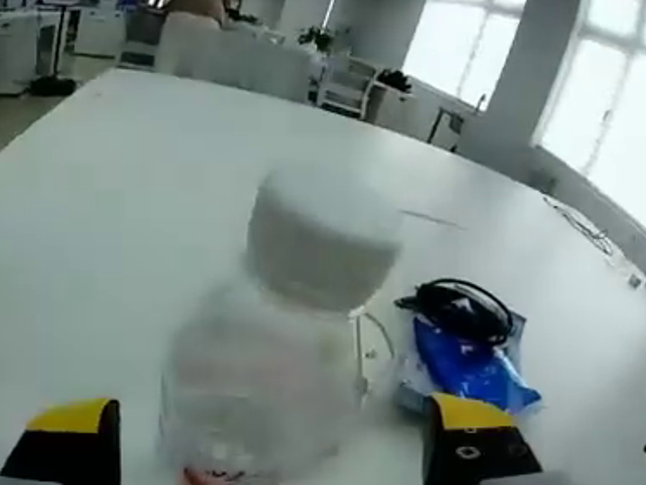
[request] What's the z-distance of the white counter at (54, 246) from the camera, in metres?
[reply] It's roughly 0.247 metres from the lens.
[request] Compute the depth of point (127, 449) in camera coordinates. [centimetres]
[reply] About 15.3 centimetres from the camera.
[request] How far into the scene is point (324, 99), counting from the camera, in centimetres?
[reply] Point (324, 99) sits about 322.5 centimetres away.
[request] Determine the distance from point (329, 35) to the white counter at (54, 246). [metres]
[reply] roughly 3.693 metres
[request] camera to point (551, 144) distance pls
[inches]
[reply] Its depth is about 97.2 inches.
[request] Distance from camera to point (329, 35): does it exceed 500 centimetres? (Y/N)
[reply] N.
